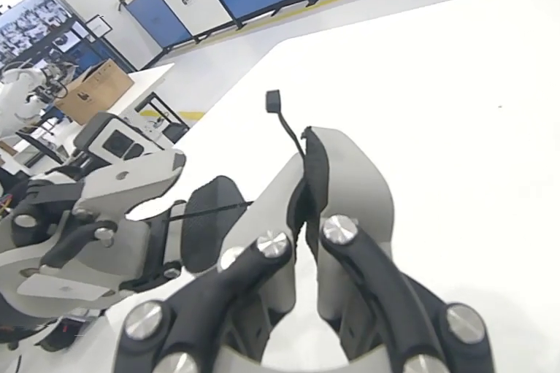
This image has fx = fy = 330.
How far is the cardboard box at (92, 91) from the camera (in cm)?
157.6
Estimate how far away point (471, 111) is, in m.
0.303
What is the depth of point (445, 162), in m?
0.279
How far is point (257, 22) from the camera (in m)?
3.295
